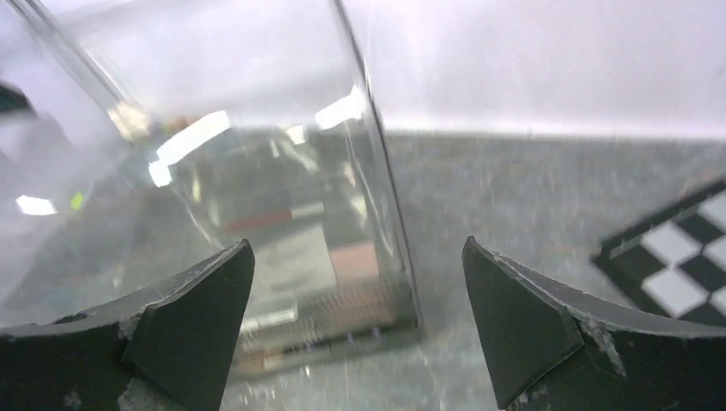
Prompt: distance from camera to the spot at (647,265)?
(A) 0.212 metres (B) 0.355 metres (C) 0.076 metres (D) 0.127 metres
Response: B

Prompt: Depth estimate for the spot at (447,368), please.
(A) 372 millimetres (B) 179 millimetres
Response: A

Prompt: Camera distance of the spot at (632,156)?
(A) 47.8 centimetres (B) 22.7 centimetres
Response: A

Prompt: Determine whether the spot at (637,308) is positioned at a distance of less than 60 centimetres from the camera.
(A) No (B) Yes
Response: B

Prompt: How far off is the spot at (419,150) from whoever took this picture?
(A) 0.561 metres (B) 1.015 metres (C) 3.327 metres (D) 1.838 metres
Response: A

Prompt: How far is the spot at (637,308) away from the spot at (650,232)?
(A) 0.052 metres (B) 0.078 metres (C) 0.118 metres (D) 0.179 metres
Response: B

